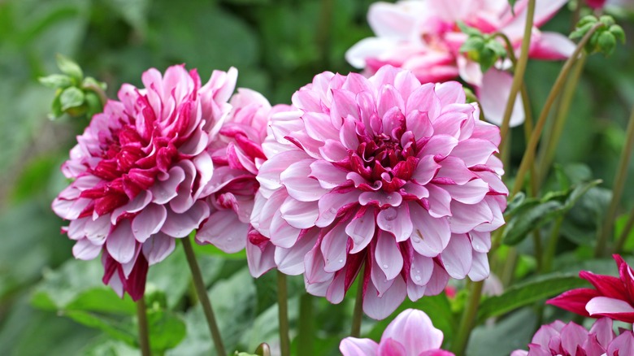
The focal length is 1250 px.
greater camera distance (the cluster of buds at column 74, row 91, the layered petal rosette at column 379, row 188):
the cluster of buds
the layered petal rosette at column 379, row 188 / the green leaf at column 528, row 293 distance:
6.6 in
the layered petal rosette at column 379, row 188 real width:
4.7 in
